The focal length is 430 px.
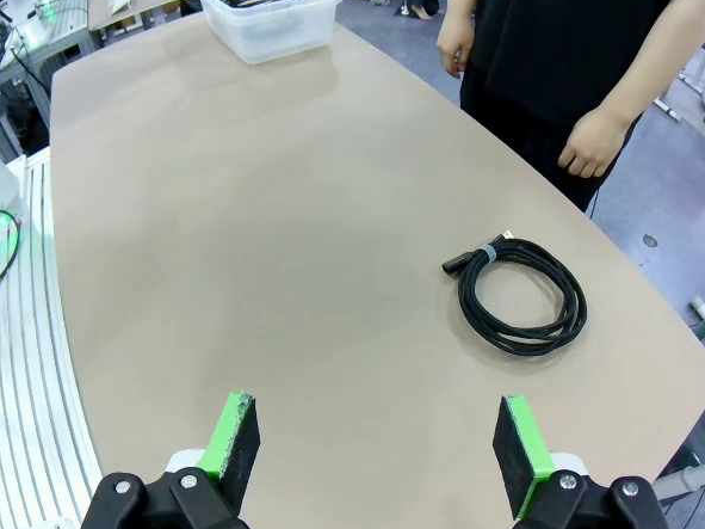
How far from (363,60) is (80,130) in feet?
1.662

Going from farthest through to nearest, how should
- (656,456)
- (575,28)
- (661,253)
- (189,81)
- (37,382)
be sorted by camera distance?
(661,253), (189,81), (575,28), (37,382), (656,456)

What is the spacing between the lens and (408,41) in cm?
271.1

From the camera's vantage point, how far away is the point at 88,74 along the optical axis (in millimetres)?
731

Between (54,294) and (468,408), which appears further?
(54,294)

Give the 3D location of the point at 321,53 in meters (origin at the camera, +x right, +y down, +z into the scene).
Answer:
(-0.058, -0.385, 0.719)

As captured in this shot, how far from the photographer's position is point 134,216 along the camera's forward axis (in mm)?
486

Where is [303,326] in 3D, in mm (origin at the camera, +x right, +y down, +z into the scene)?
(-46, 58, 402)

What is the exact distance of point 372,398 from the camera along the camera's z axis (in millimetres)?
360

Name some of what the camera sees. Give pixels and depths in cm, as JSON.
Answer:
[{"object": "coil", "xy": [469, 299], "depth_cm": 39.3}, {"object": "tub", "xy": [278, 34], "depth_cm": 65.2}]

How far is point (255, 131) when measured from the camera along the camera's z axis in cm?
57.5

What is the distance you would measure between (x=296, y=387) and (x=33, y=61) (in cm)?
189.3

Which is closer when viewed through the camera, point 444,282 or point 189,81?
point 444,282

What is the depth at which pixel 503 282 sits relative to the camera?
1.413ft

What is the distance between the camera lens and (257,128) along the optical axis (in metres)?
0.582

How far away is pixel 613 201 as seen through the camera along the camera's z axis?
5.792 feet

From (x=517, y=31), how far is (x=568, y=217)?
1.259 feet

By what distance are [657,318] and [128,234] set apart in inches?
24.78
